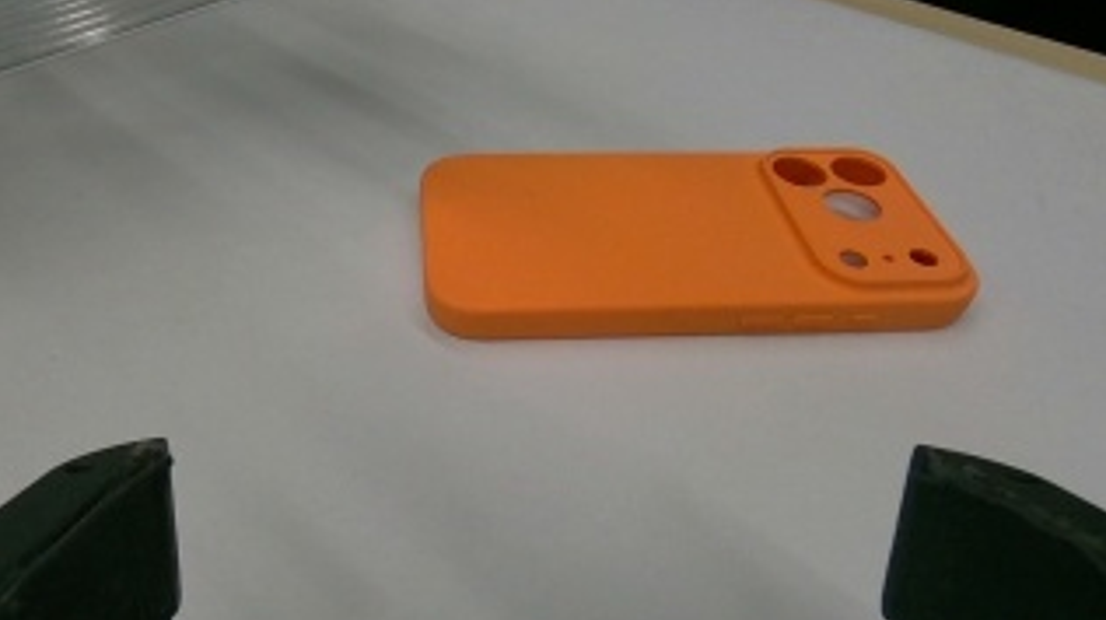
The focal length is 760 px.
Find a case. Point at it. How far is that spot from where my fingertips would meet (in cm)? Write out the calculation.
Where the fingertips would meet: pixel (515, 454), depth ≈ 11.2 cm
Case: pixel (666, 243), depth ≈ 21.4 cm
Ahead = object depth - fingertip depth = 21.4 - 11.2 = 10.2 cm
Right of the fingertips ≈ 5.1 cm
Down from the fingertips ≈ -5.3 cm
Distance = √(ahead² + right² + down²) = √(10.2² + 5.1² + (-5.3)²) = 12.6 cm
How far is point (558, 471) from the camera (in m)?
0.175
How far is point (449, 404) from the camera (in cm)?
18.8
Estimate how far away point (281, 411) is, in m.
0.187
